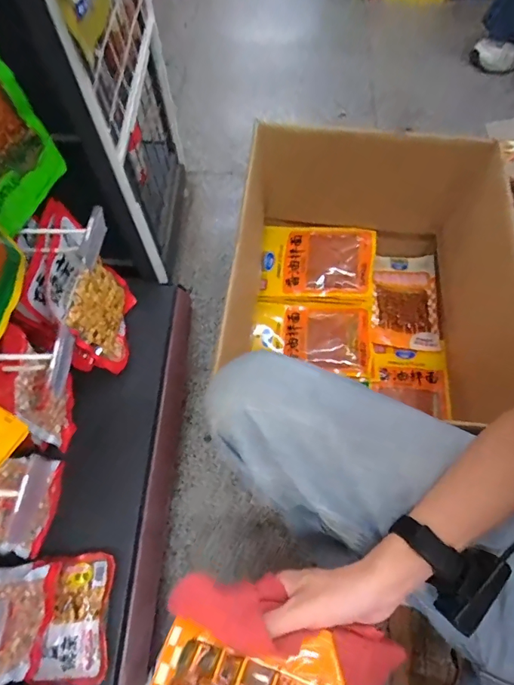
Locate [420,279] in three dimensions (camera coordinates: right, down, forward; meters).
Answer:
(0.388, -0.145, 1.003)

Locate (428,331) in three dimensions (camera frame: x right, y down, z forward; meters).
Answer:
(0.387, -0.021, 0.945)

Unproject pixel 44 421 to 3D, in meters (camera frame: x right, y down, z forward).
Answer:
(-0.292, 0.111, 0.596)

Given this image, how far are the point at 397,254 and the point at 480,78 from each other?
0.737 m

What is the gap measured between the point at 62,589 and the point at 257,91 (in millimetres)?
1646

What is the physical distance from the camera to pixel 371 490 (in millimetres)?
391

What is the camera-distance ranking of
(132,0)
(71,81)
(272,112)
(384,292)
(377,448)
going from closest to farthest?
(377,448)
(71,81)
(132,0)
(384,292)
(272,112)

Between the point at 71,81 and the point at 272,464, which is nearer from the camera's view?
the point at 272,464

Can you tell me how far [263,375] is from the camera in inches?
15.80

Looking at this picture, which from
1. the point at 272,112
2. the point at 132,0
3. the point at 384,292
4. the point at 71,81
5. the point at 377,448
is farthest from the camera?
the point at 272,112

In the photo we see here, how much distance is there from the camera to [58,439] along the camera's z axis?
628mm

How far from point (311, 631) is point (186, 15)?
1837mm

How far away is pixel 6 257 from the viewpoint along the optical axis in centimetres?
51.0

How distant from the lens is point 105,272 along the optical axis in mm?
762

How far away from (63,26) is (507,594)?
736 millimetres

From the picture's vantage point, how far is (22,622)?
0.503 m

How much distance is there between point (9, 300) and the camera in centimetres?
52.7

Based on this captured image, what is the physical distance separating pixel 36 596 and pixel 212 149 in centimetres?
111.0

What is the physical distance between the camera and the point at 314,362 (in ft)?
3.024

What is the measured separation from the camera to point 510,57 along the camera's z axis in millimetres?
1226

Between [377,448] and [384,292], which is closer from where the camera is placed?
[377,448]

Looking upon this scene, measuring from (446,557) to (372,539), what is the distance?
0.082 meters

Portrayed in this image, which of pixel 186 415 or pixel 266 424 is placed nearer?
pixel 266 424
